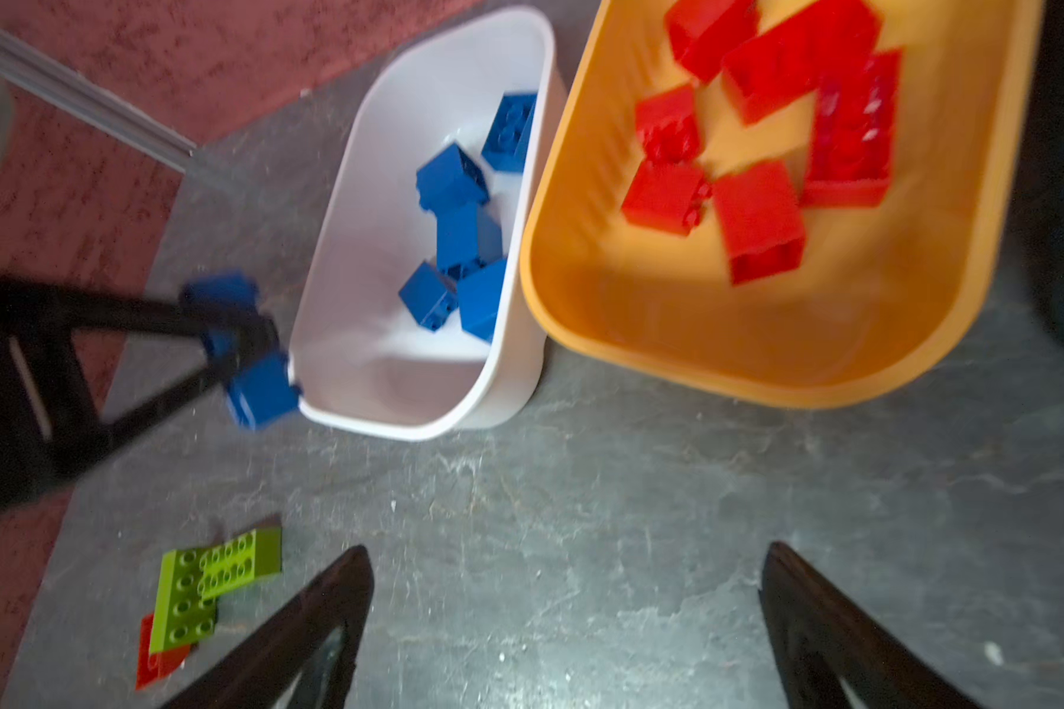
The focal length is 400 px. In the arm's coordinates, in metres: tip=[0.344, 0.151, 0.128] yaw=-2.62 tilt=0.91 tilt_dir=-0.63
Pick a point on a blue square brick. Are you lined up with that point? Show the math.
Blue square brick: pixel (506, 143)
Where the gripper would land if lowered straight down: (669, 531)
Gap right in the image ≈ -0.081 m
Gap up in the image ≈ 0.230 m
Image right, in the arm's axes = (cos(yaw), sin(yaw)) = (cos(-2.62), sin(-2.62)) = (-0.867, -0.498)
Image up, in the arm's axes = (-sin(yaw), cos(yaw)) = (0.498, -0.867)
Move = gap right * image right + gap up * image up = -0.081 * (-0.867, -0.498) + 0.230 * (0.498, -0.867) = (0.185, -0.159) m
New position = tip + move = (0.344, 0.151) + (0.185, -0.159) = (0.529, -0.008) m
Length of the move = sqrt(0.185^2 + (-0.159)^2) = 0.244 m
Lined up (within 0.02 m)? 0.244 >= 0.02, so no
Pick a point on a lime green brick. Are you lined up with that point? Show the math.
Lime green brick: pixel (183, 611)
Where the gripper would land if lowered straight down: (669, 531)
Gap right in the image ≈ -0.364 m
Gap up in the image ≈ -0.060 m
Image right, in the arm's axes = (cos(yaw), sin(yaw)) = (cos(-2.62), sin(-2.62)) = (-0.867, -0.498)
Image up, in the arm's axes = (-sin(yaw), cos(yaw)) = (0.498, -0.867)
Move = gap right * image right + gap up * image up = -0.364 * (-0.867, -0.498) + (-0.060) * (0.498, -0.867) = (0.286, 0.233) m
New position = tip + move = (0.344, 0.151) + (0.286, 0.233) = (0.630, 0.384) m
Length of the move = sqrt(0.286^2 + 0.233^2) = 0.369 m
Lined up (within 0.02 m)? 0.369 >= 0.02, so no
